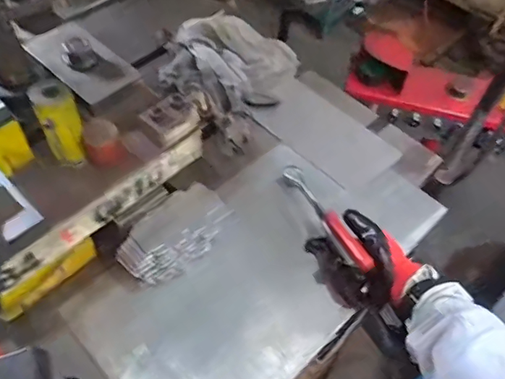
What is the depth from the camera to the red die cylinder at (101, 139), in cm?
55.9
